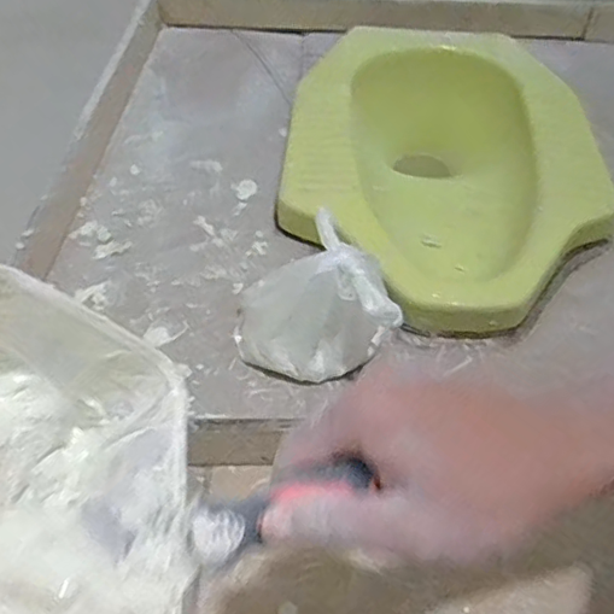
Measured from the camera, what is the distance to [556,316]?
0.680 m

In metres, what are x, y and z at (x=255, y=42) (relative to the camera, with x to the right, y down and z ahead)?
(-0.071, -0.372, 0.976)

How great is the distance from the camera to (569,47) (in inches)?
38.22

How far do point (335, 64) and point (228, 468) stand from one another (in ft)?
1.641

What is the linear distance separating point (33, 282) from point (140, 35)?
69.9 cm

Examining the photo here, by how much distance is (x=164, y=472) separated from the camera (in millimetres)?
333

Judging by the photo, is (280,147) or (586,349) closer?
(586,349)

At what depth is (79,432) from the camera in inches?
14.70

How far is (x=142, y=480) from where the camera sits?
13.21 inches

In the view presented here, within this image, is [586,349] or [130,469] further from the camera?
[586,349]

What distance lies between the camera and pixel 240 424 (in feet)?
2.062

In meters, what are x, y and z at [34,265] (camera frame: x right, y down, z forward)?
(-0.266, -0.040, 0.698)

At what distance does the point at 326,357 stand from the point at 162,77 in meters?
0.499

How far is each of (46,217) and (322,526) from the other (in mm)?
556

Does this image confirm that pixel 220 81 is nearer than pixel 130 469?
No

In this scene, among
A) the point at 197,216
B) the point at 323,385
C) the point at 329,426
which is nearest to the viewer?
the point at 329,426

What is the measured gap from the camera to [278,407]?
629 millimetres

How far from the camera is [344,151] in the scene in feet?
2.552

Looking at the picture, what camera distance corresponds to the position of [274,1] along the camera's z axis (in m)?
0.971

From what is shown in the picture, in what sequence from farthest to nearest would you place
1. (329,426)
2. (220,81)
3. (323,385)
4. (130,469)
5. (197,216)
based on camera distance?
(220,81) → (197,216) → (323,385) → (130,469) → (329,426)

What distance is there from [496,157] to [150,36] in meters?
0.494

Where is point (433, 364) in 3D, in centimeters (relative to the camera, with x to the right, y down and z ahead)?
(12.7, 5.8, 66.7)

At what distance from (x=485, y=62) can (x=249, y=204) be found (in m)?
0.370
